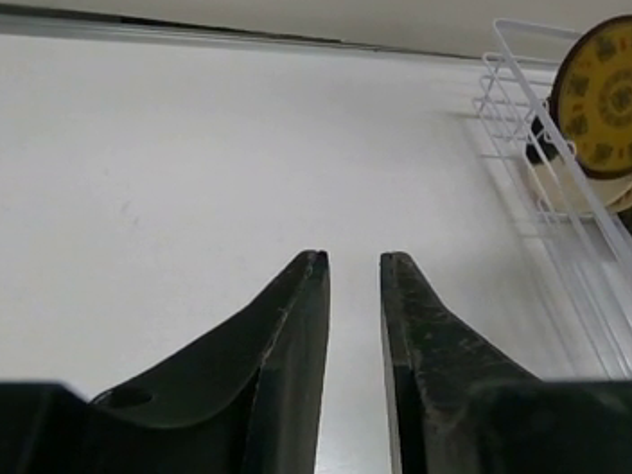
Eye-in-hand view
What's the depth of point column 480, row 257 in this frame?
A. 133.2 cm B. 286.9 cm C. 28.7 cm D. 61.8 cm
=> D
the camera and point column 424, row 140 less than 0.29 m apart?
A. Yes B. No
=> B
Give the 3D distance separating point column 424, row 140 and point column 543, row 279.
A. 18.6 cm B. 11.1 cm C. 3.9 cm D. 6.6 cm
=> A
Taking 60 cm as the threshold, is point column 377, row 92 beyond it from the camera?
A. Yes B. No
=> A
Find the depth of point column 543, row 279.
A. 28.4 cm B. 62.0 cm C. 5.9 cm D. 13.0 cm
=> B
